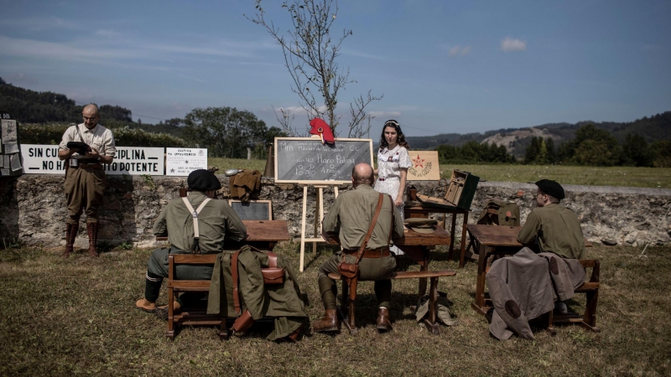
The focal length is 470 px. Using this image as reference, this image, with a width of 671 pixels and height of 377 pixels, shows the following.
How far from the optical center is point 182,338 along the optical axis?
4434 mm

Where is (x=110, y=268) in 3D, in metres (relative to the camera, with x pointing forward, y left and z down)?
(6.43, 3.06, 1.09)

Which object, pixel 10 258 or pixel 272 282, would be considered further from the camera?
pixel 10 258

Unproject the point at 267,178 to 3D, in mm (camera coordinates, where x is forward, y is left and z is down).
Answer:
(7887, 1139, -161)

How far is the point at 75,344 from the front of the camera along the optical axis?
4.21m

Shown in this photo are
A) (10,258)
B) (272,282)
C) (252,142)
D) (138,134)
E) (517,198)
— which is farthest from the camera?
(252,142)

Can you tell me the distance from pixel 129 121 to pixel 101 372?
62366 millimetres

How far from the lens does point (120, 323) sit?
4.70 metres

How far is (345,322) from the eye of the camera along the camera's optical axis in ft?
15.9

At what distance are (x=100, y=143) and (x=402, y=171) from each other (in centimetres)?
434

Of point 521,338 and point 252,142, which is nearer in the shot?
point 521,338

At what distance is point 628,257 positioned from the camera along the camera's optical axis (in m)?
7.94

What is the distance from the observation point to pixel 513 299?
4.64 metres

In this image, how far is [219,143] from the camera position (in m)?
51.2

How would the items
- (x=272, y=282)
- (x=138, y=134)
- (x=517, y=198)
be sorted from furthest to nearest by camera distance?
(x=138, y=134) → (x=517, y=198) → (x=272, y=282)

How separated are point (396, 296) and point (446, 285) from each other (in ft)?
2.93

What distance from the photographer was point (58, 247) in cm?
731

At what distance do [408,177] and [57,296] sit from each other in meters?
5.47

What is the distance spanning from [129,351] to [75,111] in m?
53.6

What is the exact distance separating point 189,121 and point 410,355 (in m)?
51.2

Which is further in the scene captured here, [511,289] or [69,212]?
[69,212]

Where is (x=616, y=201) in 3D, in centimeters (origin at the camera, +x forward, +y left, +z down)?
(853, -506, 23)

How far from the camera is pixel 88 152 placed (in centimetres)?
667
